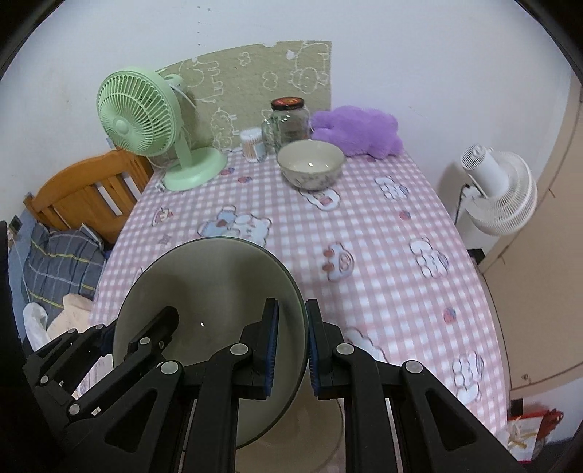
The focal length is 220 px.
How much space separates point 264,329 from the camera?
8.8cm

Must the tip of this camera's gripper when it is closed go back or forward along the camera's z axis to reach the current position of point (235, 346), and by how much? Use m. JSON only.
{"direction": "back", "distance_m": 0.051}

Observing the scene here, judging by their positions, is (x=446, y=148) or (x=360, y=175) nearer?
(x=360, y=175)

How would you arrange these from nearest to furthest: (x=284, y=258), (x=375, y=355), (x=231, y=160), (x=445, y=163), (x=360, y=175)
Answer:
(x=375, y=355)
(x=284, y=258)
(x=360, y=175)
(x=231, y=160)
(x=445, y=163)

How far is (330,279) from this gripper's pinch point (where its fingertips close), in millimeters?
194

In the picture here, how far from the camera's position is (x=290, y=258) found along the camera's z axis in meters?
0.340

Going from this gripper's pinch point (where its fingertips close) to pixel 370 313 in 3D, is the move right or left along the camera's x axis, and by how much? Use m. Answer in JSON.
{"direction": "right", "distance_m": 0.107}

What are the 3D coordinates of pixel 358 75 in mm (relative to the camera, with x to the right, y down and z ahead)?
(169, -427, 409)

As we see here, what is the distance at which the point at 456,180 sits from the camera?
647 millimetres

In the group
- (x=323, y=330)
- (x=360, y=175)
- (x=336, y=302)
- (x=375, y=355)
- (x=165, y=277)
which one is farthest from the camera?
(x=360, y=175)

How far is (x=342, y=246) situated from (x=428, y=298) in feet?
0.518

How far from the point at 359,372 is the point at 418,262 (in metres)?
0.311

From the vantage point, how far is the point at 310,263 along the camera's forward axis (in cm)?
33.3

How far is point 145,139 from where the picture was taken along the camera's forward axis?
1.049ft

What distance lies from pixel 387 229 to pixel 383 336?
186 millimetres

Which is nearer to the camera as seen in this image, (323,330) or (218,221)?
(323,330)

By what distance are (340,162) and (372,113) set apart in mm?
218

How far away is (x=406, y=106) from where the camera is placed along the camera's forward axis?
1.514 ft

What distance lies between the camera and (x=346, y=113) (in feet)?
1.475

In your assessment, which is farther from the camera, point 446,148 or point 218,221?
point 446,148

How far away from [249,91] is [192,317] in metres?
0.534

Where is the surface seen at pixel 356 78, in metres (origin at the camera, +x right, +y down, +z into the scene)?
(0.165, -0.421, 0.416)

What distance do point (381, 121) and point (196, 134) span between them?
0.487 meters

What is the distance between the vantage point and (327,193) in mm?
421

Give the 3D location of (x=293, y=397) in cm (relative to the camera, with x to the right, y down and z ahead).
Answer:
(0.2, 6.2, 7.9)

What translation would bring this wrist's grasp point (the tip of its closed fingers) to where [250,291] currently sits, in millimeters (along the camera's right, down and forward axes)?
(-25, -11, 4)

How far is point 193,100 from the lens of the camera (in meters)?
0.449
